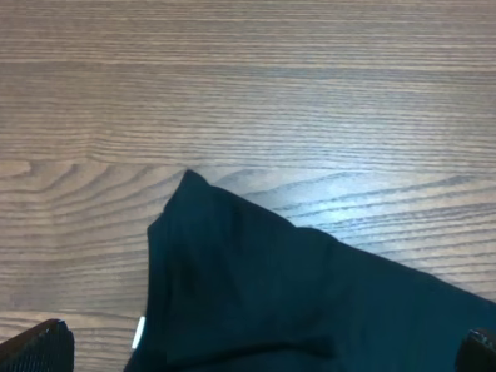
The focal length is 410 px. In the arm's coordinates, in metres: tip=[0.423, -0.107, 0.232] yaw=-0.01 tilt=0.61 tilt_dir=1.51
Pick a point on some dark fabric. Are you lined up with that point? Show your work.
Dark fabric: at (304, 332)
Where the gripper would land if lowered straight down: (255, 288)
Error right in the picture ~ 0.040 m
Error up in the picture ~ -0.035 m
Picture right, in the arm's axes = (cos(yaw), sin(yaw)) = (cos(-0.01), sin(-0.01)) = (1.000, -0.010)
Picture up, in the arm's axes = (-sin(yaw), cos(yaw)) = (0.010, 1.000)
Move = error right * picture right + error up * picture up = 0.040 * (1.000, -0.010) + (-0.035) * (0.010, 1.000) = (0.040, -0.035) m
Goal = tip + move = (0.423, -0.107) + (0.040, -0.035) = (0.463, -0.142) m
Distance to move = sqrt(0.040**2 + (-0.035)**2) = 0.053 m
Lined up (within 0.02 m)? 0.053 >= 0.02, so no
